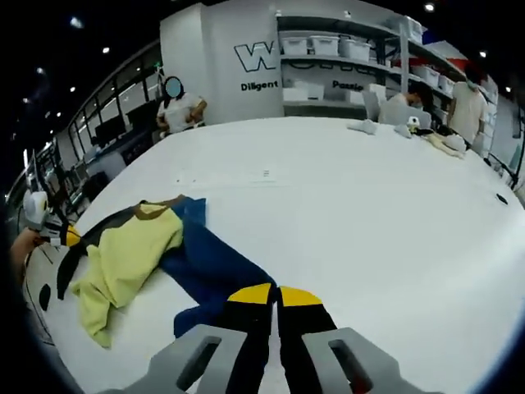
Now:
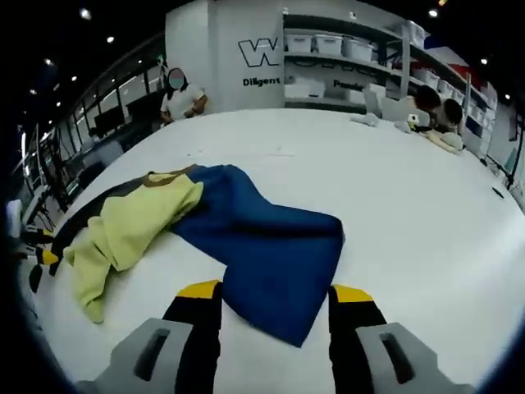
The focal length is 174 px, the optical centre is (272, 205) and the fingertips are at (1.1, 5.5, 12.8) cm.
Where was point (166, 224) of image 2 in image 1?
[156, 263]
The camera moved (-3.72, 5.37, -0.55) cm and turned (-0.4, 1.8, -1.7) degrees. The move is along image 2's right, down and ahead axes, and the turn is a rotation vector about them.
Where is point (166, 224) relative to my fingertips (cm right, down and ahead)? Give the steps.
Same point in image 1: (156, 263)
Lens distortion: too large to triangulate
Depth ~ 18.5 cm
Right of the camera ~ -13.1 cm
Down from the camera ~ 2.3 cm
Offset = (right, down, depth) - fingertips = (-13.1, 2.3, 18.5) - (1.1, 5.5, 12.8) = (-14.2, -3.2, 5.7) cm
Would closing now pinch that exact spot? no
